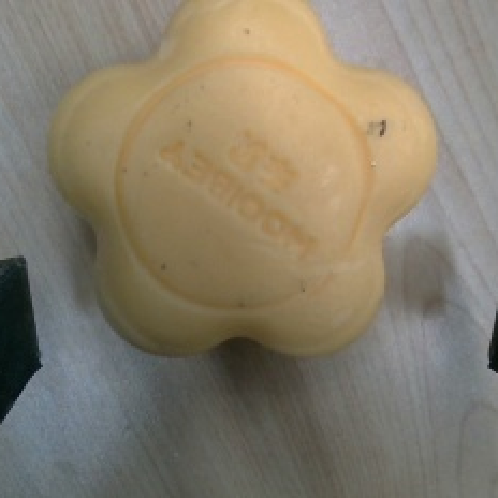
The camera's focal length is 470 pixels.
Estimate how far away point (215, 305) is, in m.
0.075
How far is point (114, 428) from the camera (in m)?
0.114
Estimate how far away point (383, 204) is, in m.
0.076
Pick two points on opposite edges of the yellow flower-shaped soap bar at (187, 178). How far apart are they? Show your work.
Real size ≈ 6.3 cm
Endpoints: (54, 178), (430, 178)
Size in pixels = 430 - 54 = 376 px
